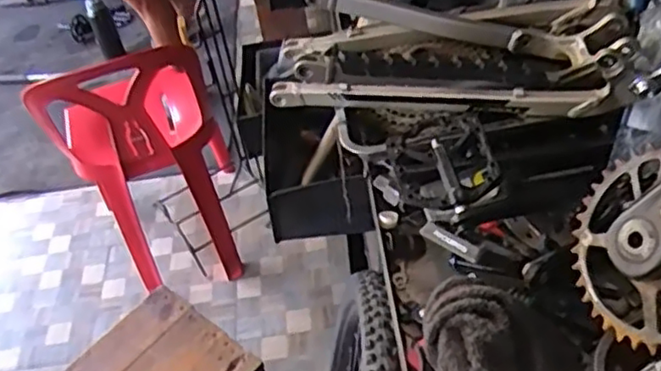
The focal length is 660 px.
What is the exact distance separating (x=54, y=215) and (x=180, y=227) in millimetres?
445

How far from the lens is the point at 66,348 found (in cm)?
177.0

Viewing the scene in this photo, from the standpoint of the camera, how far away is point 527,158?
2.656 ft

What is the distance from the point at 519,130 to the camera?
79.6cm

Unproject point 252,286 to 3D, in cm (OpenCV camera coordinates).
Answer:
(-21.4, 27.9, 182.5)

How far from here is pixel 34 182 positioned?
2217 millimetres

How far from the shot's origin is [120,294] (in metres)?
1.837

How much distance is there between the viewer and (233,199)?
1979 mm

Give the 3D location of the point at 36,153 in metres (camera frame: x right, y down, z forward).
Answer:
(-1.034, -0.112, 2.298)

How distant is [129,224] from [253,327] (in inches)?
17.08

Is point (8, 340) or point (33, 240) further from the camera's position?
point (33, 240)

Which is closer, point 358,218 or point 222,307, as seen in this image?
point 358,218

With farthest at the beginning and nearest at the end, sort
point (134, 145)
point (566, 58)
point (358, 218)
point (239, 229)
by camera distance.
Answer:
point (239, 229), point (134, 145), point (358, 218), point (566, 58)

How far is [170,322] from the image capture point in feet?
4.269

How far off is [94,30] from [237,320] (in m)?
1.457

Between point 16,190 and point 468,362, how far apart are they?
201.5 cm

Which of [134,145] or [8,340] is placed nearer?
[134,145]

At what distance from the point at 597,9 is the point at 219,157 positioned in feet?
4.812

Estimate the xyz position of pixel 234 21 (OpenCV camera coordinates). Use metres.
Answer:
(-0.420, -0.717, 2.875)

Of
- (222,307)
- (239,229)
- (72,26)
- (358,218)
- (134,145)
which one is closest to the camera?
(358,218)

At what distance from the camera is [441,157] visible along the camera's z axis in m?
0.748

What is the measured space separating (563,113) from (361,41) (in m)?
0.274

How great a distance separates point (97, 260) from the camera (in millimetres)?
1931
